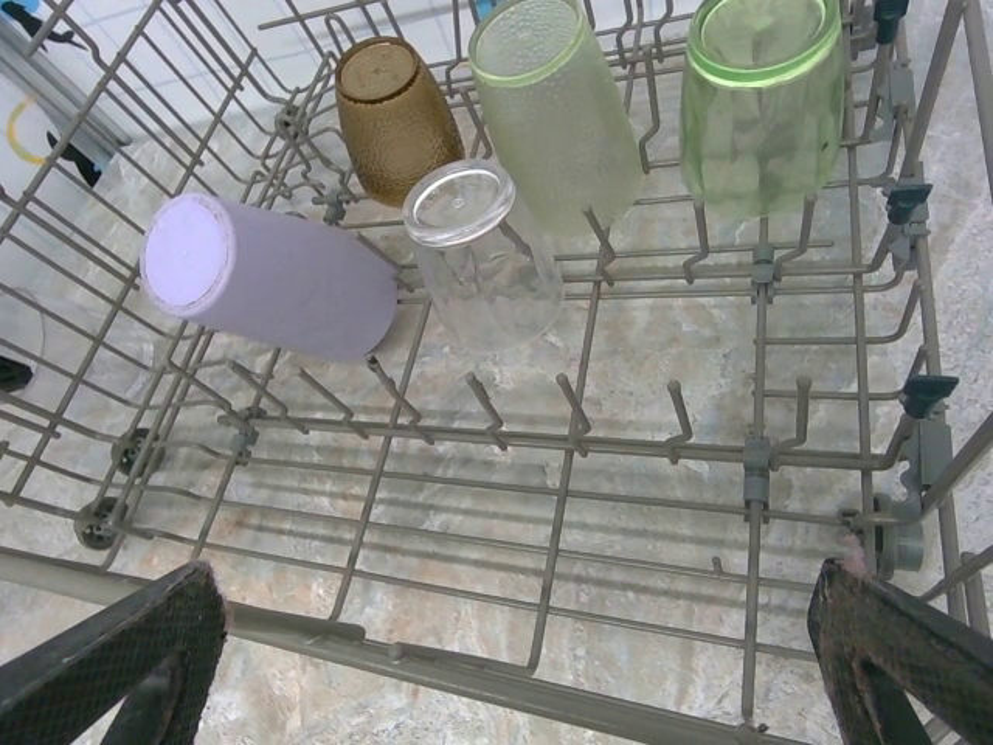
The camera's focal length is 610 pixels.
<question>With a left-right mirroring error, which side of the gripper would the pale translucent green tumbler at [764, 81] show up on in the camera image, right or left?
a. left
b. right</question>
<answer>a</answer>
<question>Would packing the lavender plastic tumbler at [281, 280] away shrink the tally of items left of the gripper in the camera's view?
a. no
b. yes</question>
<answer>b</answer>
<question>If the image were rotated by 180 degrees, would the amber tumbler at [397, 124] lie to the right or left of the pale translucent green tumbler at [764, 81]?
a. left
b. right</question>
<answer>b</answer>
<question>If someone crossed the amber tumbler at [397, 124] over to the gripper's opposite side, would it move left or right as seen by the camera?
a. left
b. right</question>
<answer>b</answer>
